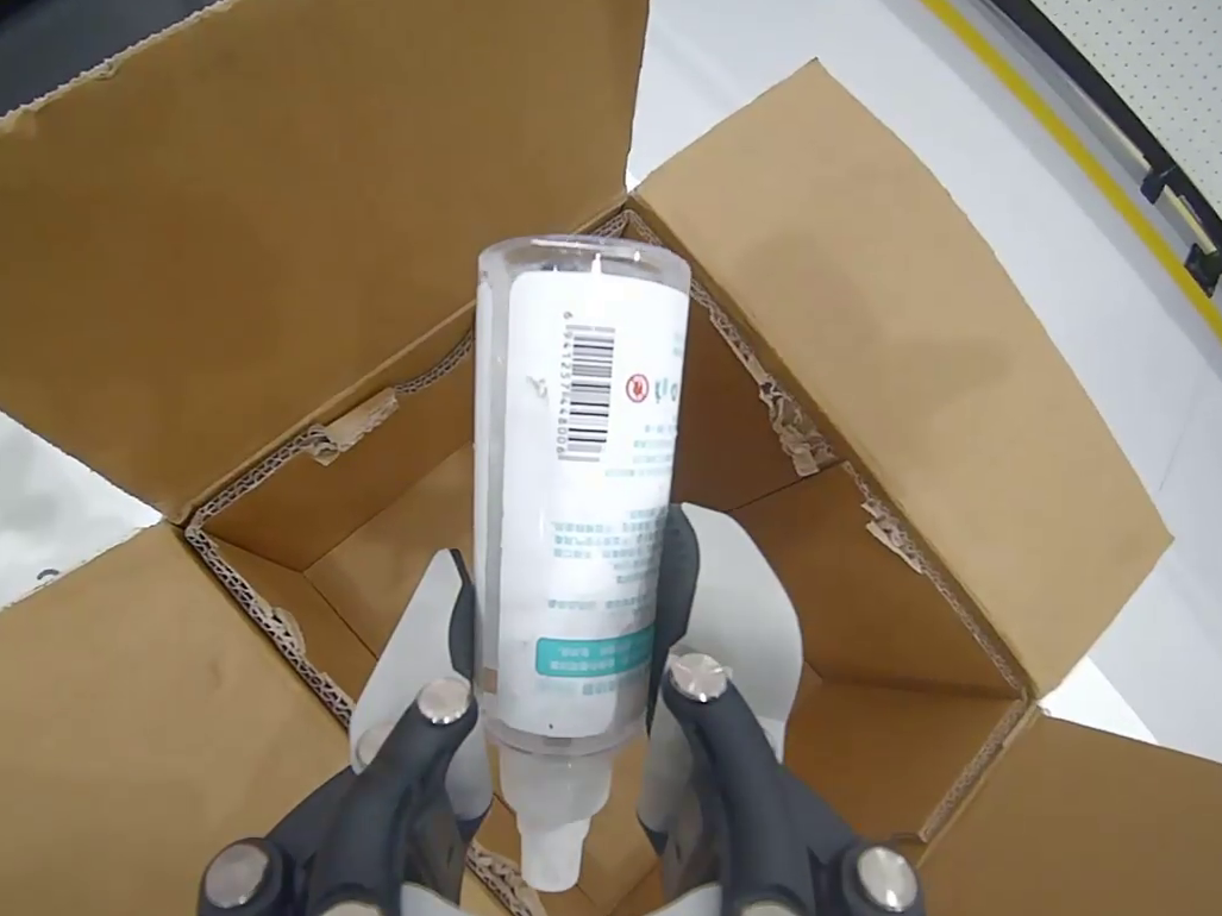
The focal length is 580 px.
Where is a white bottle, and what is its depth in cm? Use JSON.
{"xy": [581, 320], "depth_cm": 8.5}
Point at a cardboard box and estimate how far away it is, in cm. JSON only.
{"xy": [205, 264], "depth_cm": 14.3}
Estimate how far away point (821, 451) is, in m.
0.27
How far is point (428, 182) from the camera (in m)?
0.17
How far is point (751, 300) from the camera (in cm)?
25.7
